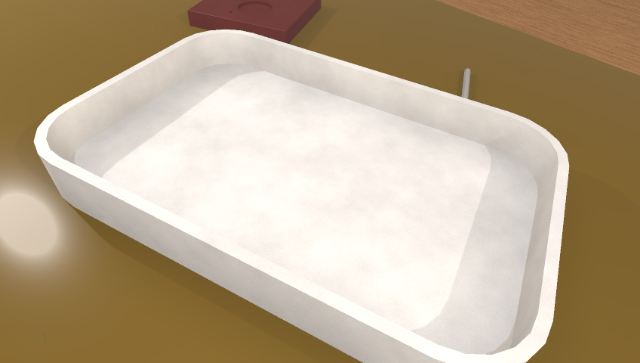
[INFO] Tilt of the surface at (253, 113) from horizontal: 0 degrees
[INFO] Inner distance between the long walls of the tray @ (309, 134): 0.21 m
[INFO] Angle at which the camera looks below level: 44 degrees
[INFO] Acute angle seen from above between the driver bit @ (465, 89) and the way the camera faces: 14 degrees
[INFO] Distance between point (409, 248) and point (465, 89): 0.22 m
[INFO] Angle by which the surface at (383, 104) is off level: 90 degrees
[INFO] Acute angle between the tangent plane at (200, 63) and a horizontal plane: 90 degrees
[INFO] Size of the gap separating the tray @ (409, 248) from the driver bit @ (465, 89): 0.05 m
